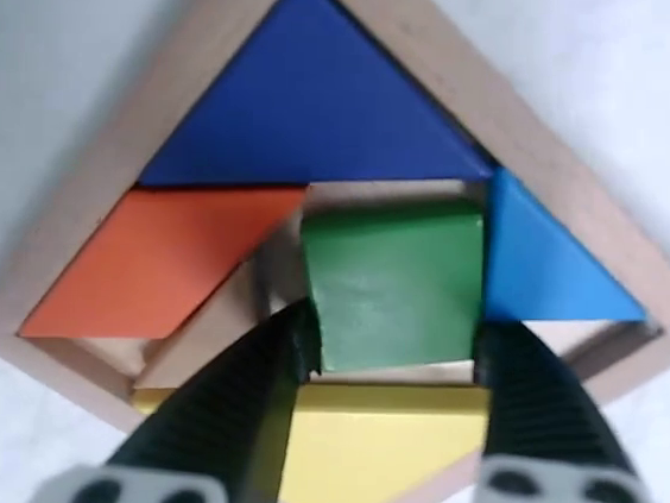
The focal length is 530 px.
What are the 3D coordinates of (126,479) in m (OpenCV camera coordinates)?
(-0.029, 0.032, 0.077)

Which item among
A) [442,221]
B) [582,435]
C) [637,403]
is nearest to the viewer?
[582,435]

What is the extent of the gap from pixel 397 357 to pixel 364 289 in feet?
0.071

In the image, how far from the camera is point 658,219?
0.116 m

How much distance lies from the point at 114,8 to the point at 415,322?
0.297 feet

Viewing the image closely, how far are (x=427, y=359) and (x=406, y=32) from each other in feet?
0.250

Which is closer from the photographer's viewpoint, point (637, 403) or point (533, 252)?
point (533, 252)

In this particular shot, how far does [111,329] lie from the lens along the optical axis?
137 mm

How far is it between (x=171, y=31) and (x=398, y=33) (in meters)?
0.044

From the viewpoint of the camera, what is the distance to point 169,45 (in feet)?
0.319

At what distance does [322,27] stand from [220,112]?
2.5cm

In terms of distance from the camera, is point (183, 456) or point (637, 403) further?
point (637, 403)

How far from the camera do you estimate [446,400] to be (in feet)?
0.476

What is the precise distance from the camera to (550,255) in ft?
0.377

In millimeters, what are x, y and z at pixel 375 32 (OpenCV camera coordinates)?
(7, -39, 95)

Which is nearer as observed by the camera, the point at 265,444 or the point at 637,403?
the point at 265,444

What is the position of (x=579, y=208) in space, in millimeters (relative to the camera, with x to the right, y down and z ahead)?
(51, -9, 109)

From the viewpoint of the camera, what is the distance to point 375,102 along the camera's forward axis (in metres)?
0.101

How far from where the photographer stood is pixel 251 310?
135mm

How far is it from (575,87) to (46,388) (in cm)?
15.6

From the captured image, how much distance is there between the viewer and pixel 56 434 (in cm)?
16.7

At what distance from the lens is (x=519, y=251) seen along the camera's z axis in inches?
4.54

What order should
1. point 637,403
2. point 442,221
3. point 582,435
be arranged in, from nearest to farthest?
point 582,435 → point 442,221 → point 637,403
